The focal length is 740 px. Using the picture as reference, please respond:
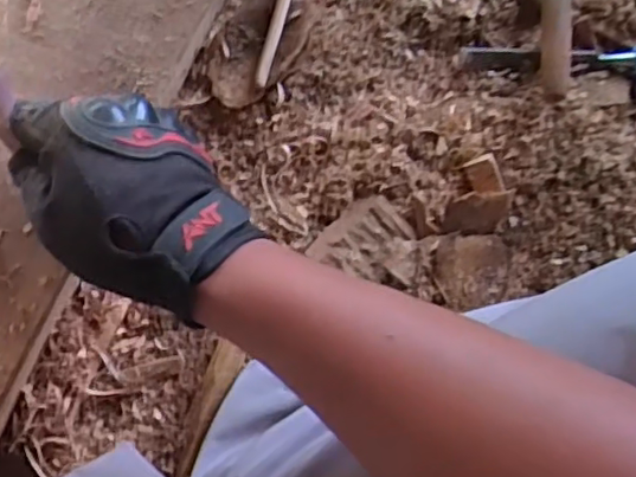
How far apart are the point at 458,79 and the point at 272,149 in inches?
5.83

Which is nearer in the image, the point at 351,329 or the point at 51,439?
the point at 351,329

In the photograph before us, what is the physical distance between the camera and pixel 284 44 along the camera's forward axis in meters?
0.516

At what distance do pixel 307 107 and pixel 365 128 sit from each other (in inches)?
1.72

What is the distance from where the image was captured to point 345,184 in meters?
0.519

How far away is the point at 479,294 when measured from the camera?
1.758 feet

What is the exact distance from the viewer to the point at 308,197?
51.9 centimetres

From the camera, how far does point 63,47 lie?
1.531ft

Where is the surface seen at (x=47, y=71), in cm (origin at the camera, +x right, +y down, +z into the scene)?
(-17.6, -10.9, 46.3)

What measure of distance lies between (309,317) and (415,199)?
225mm

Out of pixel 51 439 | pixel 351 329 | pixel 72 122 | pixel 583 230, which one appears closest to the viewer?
pixel 351 329

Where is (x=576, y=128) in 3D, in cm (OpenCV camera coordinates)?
(18.0, -7.8, 54.4)

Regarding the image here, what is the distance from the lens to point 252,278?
335 millimetres

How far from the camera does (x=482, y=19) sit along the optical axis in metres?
0.550

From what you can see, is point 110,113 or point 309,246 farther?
point 309,246

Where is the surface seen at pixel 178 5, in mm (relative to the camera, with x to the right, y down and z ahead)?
(-93, -154, 478)

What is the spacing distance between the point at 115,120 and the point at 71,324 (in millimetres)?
190

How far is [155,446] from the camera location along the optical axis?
49.8 cm

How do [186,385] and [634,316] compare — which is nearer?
[634,316]

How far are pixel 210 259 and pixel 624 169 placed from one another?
354 mm

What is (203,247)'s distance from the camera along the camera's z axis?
0.329 metres

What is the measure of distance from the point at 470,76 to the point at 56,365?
359 mm

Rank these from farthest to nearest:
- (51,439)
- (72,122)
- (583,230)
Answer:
(583,230)
(51,439)
(72,122)
